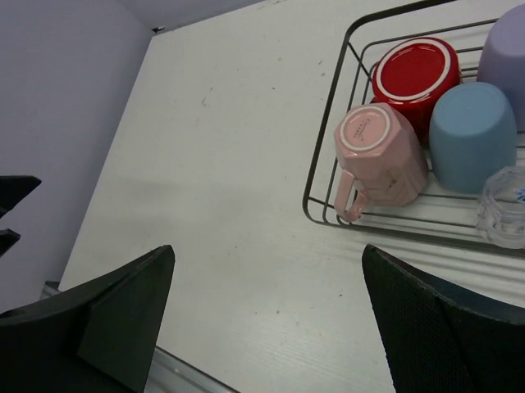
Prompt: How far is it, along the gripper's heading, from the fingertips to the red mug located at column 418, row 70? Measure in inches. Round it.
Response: 9 inches

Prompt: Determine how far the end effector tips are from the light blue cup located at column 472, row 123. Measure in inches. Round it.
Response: 8 inches

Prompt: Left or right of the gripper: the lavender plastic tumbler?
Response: right

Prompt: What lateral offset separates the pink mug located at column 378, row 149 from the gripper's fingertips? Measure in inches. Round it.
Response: right: 4 inches

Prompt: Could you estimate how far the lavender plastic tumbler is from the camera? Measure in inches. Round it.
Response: 10 inches

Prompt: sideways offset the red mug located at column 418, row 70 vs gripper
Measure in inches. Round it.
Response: right: 6 inches

